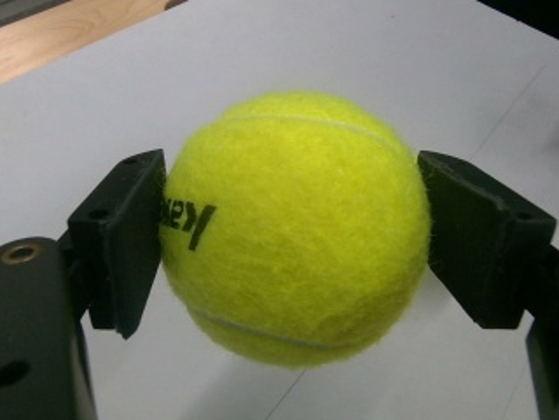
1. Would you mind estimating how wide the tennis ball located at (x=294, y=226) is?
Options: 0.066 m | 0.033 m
0.066 m
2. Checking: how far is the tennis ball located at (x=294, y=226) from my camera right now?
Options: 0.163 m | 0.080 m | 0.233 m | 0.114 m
0.080 m
